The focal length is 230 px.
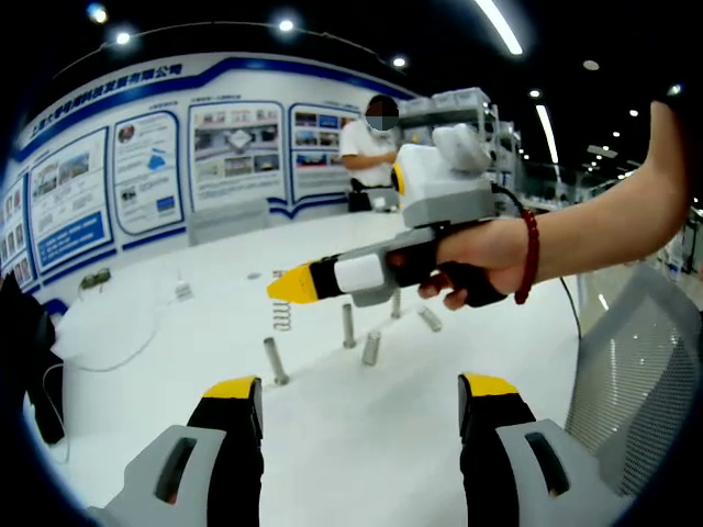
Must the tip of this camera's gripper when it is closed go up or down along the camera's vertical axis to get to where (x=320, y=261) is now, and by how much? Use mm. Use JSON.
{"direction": "up", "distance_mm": 63}

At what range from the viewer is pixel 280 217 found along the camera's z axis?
2258 millimetres

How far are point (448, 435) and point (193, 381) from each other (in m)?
0.278

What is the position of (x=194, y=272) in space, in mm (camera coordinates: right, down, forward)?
(-452, 10, 542)

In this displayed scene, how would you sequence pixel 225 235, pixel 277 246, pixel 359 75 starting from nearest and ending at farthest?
pixel 277 246, pixel 225 235, pixel 359 75

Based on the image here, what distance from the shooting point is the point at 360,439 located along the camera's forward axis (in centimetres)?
15.9

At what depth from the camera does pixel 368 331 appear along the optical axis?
12.25 inches

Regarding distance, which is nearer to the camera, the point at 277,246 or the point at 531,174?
the point at 277,246

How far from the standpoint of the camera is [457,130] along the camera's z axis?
125mm

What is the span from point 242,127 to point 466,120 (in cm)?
241.5

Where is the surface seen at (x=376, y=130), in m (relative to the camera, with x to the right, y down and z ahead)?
(0.145, -1.011, 1.479)

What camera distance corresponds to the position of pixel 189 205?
161.7cm

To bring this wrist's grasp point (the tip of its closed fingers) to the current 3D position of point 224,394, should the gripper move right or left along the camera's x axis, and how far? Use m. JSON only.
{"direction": "left", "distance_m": 0.064}

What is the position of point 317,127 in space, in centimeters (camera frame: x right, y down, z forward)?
(-41.6, -153.7, 218.6)

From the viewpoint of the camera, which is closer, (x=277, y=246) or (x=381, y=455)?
(x=381, y=455)

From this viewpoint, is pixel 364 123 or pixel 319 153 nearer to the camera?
pixel 364 123

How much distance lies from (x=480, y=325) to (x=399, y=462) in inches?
9.14

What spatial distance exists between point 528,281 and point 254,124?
2393mm

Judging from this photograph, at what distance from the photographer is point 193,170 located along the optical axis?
1542 millimetres

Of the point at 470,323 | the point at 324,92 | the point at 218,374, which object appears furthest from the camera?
the point at 324,92

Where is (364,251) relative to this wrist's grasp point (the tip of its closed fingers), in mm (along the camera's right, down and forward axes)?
(1, -69, 31)

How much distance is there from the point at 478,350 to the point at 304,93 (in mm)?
2701

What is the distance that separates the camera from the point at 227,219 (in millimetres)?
978

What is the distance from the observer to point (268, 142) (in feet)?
6.270

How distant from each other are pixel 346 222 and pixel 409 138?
261.8 cm

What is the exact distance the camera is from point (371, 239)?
2.521ft

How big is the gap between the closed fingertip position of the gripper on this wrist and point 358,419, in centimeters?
10.1
